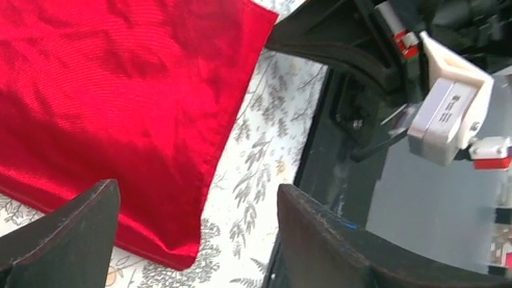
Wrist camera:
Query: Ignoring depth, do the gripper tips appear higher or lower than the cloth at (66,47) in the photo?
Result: Lower.
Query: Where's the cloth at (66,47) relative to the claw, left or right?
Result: Left.
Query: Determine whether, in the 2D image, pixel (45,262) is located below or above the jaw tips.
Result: Below.
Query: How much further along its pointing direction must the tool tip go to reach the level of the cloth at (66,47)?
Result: 125mm.
